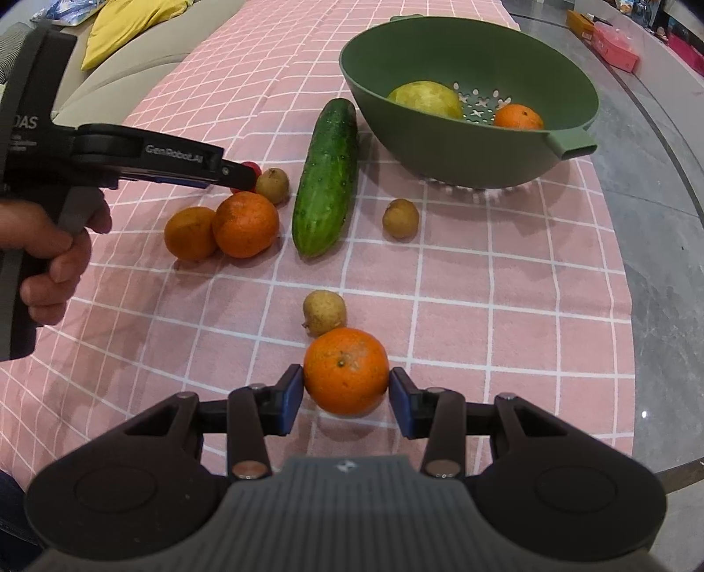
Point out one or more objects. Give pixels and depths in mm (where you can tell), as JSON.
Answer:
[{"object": "yellow cushion", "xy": [127, 26]}, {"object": "tomato", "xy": [254, 167]}, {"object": "small orange", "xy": [518, 118], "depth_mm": 207}, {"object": "cucumber", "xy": [327, 175], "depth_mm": 208}, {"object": "held orange", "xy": [346, 372], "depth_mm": 131}, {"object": "green colander bowl", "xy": [567, 145], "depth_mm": 134}]

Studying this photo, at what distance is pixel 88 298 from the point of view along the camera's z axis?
0.808 feet

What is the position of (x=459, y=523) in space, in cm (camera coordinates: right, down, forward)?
(1.7, 3.5, 4.0)

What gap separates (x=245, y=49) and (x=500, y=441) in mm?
601

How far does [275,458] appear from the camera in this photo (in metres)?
0.173

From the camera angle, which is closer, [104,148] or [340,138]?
[104,148]

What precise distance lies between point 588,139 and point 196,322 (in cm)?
27.9

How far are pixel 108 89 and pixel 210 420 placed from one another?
0.866 meters

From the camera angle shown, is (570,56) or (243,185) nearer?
(243,185)

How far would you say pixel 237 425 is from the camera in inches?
2.91

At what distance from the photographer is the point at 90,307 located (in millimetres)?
241

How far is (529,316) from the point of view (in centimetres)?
18.5

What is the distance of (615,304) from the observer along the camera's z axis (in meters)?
0.176

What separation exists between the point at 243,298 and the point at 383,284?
0.095 metres

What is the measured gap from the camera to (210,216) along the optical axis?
0.715 ft

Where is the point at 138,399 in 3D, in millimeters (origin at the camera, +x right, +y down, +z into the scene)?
(-154, 76, 198)

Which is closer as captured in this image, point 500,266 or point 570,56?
point 500,266

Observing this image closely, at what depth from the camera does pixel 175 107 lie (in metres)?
0.364
